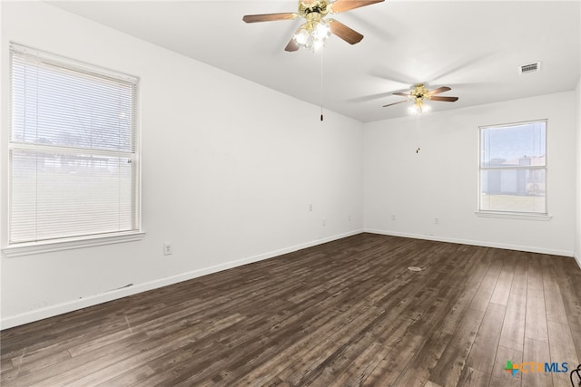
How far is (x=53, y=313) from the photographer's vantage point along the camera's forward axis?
2.40 metres

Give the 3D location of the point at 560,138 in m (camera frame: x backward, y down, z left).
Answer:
(-4.54, -0.93, -4.55)

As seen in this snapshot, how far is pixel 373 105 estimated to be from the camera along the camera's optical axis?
17.4ft

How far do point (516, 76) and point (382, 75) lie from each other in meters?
1.89

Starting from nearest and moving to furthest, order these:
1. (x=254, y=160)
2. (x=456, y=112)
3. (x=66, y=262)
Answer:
(x=66, y=262), (x=254, y=160), (x=456, y=112)

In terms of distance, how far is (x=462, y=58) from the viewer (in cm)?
328

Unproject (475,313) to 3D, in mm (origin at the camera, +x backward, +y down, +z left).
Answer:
(-2498, 1112, -1715)

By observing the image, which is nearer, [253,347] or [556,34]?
[253,347]

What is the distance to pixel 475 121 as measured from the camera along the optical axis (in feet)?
17.3

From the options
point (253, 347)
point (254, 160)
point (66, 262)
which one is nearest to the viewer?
point (253, 347)

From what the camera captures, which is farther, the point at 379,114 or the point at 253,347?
the point at 379,114

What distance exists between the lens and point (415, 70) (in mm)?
3621

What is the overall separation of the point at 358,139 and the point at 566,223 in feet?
13.3

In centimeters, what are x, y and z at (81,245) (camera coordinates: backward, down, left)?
(-255, 49, 198)

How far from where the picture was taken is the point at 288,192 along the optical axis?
470cm

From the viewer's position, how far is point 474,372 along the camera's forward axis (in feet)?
5.58

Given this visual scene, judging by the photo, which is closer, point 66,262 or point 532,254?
point 66,262

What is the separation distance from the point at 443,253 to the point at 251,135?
12.5ft

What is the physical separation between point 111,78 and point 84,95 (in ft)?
1.03

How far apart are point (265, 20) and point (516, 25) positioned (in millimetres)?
2444

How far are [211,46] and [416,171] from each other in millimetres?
4909

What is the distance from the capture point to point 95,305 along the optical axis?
8.56 ft

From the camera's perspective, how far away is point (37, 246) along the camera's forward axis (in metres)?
2.31
